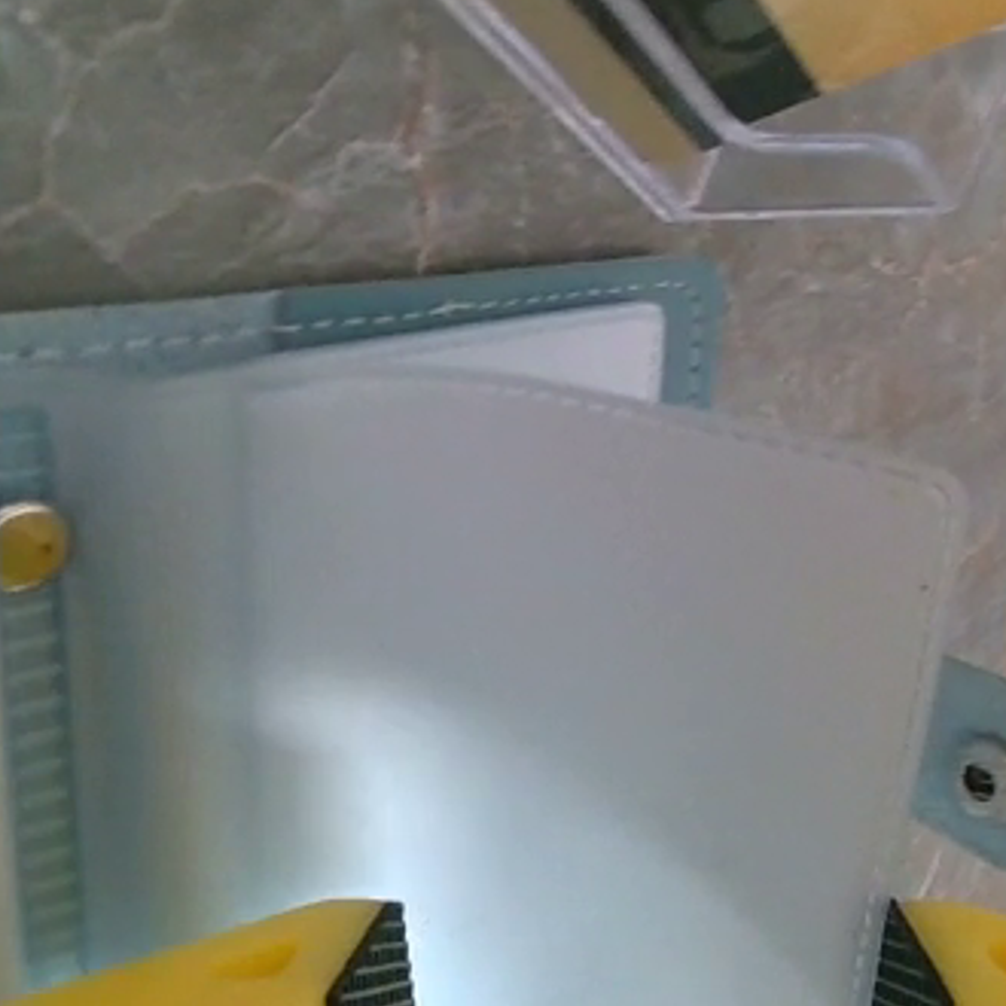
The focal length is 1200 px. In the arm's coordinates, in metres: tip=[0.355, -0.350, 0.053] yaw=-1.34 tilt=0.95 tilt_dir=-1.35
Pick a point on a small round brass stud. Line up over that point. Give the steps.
Small round brass stud: pixel (28, 547)
Where the gripper would land: (574, 918)
Error right in the image ≈ -0.022 m
Error up in the image ≈ 0.035 m
Image right, in the arm's axes = (cos(yaw), sin(yaw)) = (cos(-1.34), sin(-1.34)) = (0.229, -0.973)
Image up, in the arm's axes = (-sin(yaw), cos(yaw)) = (0.973, 0.229)
Move = error right × image right + error up × image up = -0.022 × (0.229, -0.973) + 0.035 × (0.973, 0.229) = (0.029, 0.029) m
Goal = tip + move = (0.355, -0.350) + (0.029, 0.029) = (0.384, -0.321) m
Distance to move = √(0.029² + 0.029²) = 0.041 m
Lined up before moving (within 0.02 m)? 0.041 ≥ 0.02, so no
